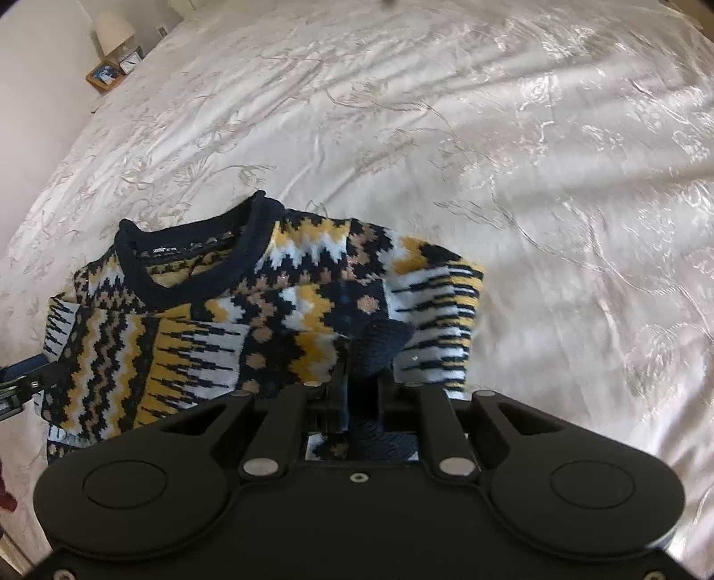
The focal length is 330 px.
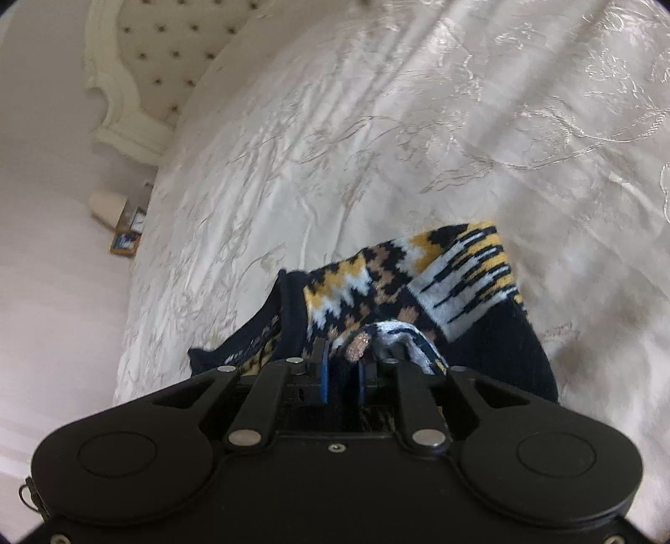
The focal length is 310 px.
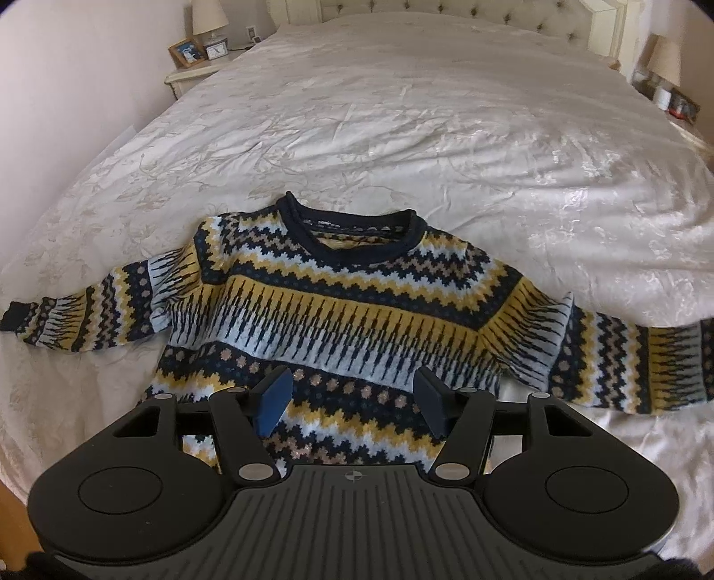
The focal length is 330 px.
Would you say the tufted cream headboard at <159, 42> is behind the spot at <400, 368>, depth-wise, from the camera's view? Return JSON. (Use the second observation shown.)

{"estimate": true}

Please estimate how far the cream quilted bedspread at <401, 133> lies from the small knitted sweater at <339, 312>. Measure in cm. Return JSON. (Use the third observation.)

{"estimate_cm": 38.9}

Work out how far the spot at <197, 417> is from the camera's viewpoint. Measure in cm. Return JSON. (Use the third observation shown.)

{"estimate_cm": 8.4}

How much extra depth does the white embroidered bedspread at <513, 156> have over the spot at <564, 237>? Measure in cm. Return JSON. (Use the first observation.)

{"estimate_cm": 3.0}

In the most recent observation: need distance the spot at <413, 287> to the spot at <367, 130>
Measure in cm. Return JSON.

{"estimate_cm": 36.4}

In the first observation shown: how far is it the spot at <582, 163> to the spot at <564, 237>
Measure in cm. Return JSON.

{"estimate_cm": 7.0}

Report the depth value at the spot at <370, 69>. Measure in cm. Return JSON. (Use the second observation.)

{"estimate_cm": 29.4}

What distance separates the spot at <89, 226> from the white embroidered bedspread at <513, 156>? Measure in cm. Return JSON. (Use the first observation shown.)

{"estimate_cm": 50.9}

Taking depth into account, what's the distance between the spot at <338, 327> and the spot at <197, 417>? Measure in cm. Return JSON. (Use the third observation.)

{"estimate_cm": 25.0}

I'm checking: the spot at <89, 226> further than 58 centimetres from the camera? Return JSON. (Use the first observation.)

{"estimate": false}

